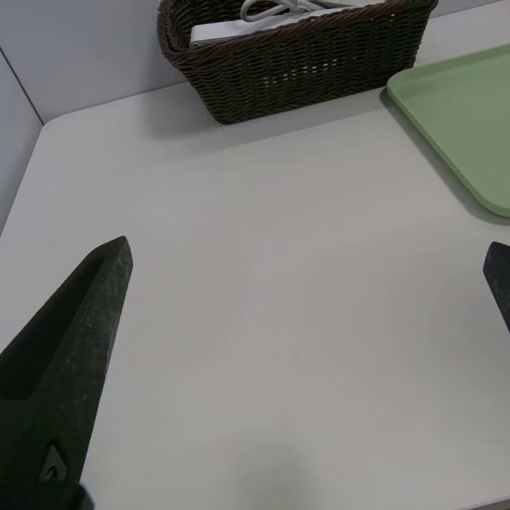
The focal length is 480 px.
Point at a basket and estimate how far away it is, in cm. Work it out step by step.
Location: (317, 60)
Edge pixels: (170, 61), (412, 61)
Size in pixels = 412 - 170 = 242 px
Physical size ≈ 26.0 cm
Depth = focal length × physical size / size in pixels = 480 × 26.0 / 242 = 51.6 cm
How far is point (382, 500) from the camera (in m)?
0.234
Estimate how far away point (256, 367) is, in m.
0.304
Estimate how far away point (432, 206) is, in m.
0.378
